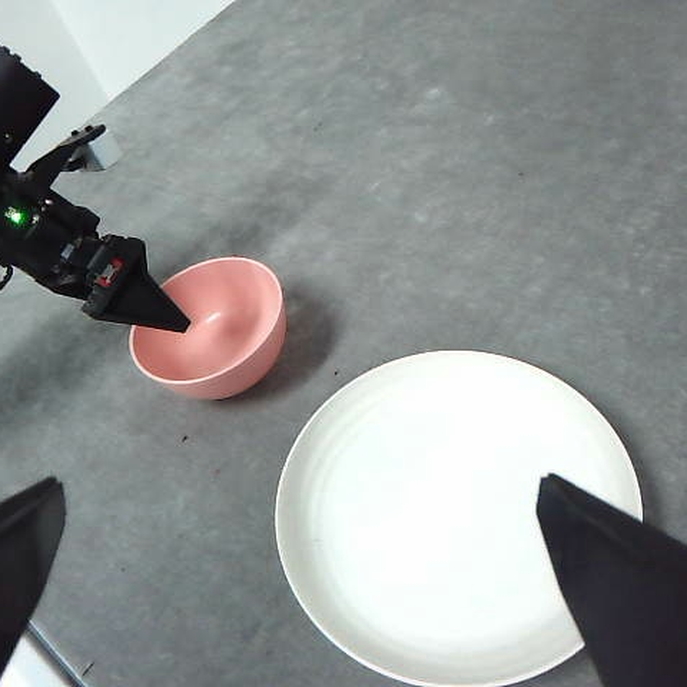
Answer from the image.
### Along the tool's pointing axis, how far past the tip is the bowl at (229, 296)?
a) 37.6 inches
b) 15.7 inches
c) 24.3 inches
b

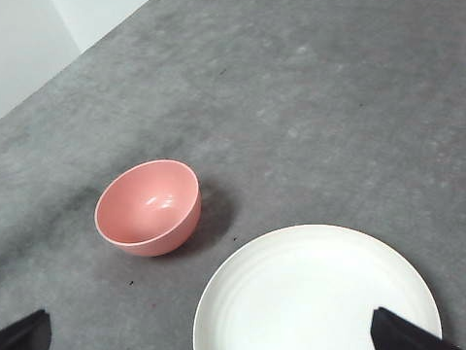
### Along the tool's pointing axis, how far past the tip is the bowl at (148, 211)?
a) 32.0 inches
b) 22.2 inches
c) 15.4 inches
c

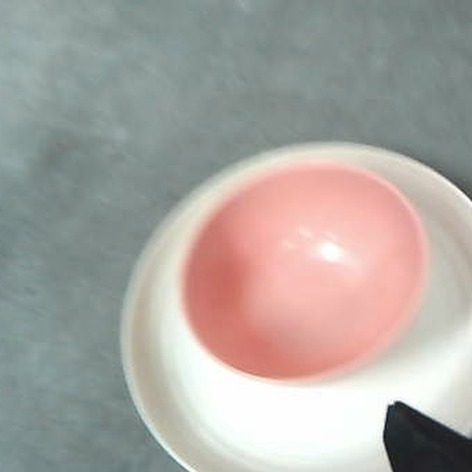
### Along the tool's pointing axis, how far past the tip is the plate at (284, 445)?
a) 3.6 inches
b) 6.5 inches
b

